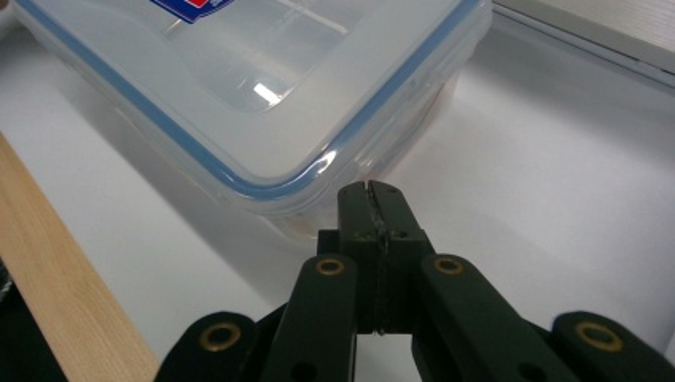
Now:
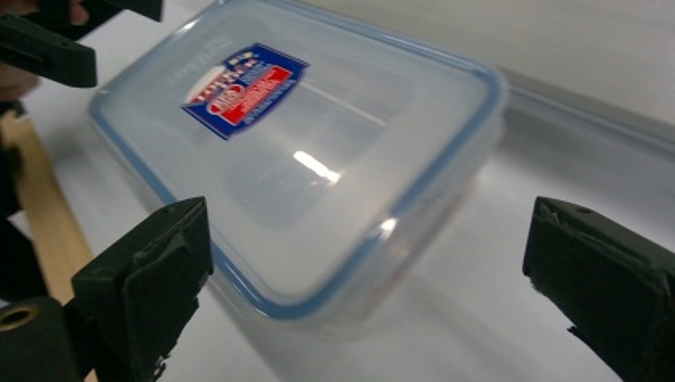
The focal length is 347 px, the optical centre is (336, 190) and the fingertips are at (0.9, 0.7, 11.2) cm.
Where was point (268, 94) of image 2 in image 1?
out of view
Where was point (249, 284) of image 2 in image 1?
[223, 166]
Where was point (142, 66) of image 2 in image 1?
out of view
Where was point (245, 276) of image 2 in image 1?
[219, 158]
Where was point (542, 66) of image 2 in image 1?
out of view
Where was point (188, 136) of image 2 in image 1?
[144, 20]
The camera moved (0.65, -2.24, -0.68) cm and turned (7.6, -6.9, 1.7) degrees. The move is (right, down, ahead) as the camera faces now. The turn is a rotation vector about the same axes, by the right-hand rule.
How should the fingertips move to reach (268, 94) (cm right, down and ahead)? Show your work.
Match in image 1: out of view, so can't triangulate
Estimated depth ≈ 15.7 cm
Right of the camera = (x - centre x) · depth / focal length = (268 - 336) · 15.7 / 347 = -3.1 cm
Down from the camera = (y - centre y) · depth / focal length = (94 - 190) · 15.7 / 347 = -4.3 cm
From the fingertips = (right, down, depth) - fingertips = (-3.1, -4.3, 15.7) - (0.9, 0.7, 11.2) = (-4.0, -5.0, 4.5) cm
Between the fingers? no
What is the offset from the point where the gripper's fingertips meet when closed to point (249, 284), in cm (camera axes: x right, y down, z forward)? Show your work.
Match in image 1: (223, 166)
Lens distortion: small
Corrected for the turn = (223, 166) rotated by (-7.6, 6.9, -1.7) degrees = (268, 215)
Disparity in y = 215 - 284 = -69 px
Pixels from centre = 215 - 190 = 25 px
Depth = (focal length · move down - pixels from centre · move ahead) / disparity = (347 · (-2.24) - 25 · (-0.68)) / (-69) = (-777.28 - (-17)) / (-69) = -760.28 / (-69) = 11.0 cm
Right of the camera = (x - centre x) · depth / focal length = (249 - 336) · 11.0 / 347 = -2.8 cm
Down from the camera = (y - centre y) · depth / focal length = (284 - 190) · 11.0 / 347 = 3.0 cm
From the fingertips = (right, down, depth) - fingertips = (-2.8, 3.0, 11.0) - (0.9, 0.7, 11.2) = (-3.7, 2.3, -0.2) cm
Between the fingers? no
